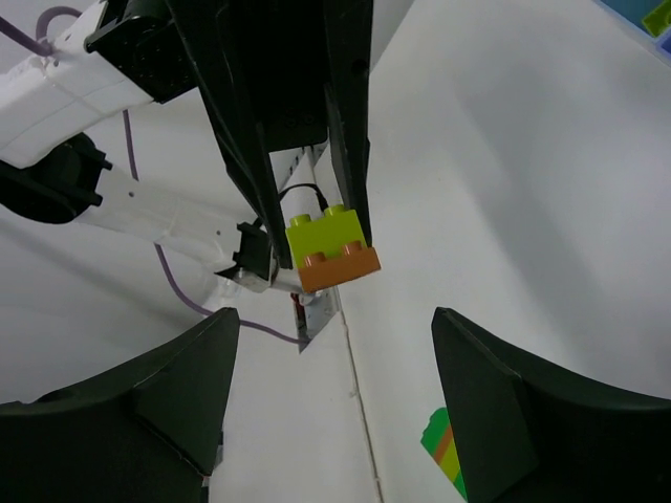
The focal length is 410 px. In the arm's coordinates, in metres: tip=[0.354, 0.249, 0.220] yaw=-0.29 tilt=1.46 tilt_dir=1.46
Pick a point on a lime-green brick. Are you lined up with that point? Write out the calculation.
Lime-green brick: at (325, 235)
Going straight down, the gripper lands at: (642, 383)
Gap right in the image: about -0.009 m
Gap up in the image: about 0.039 m
Image right, in the arm's axes = (cos(yaw), sin(yaw)) = (cos(-0.29), sin(-0.29)) = (0.958, -0.286)
Image up, in the arm's axes = (-sin(yaw), cos(yaw)) = (0.286, 0.958)
Move = gap right * image right + gap up * image up = -0.009 * (0.958, -0.286) + 0.039 * (0.286, 0.958) = (0.003, 0.040) m
Goal = tip + move = (0.354, 0.249) + (0.003, 0.040) = (0.357, 0.289) m
Distance to move = sqrt(0.003^2 + 0.040^2) = 0.040 m
Lined up (within 0.02 m)? 0.040 >= 0.02, so no
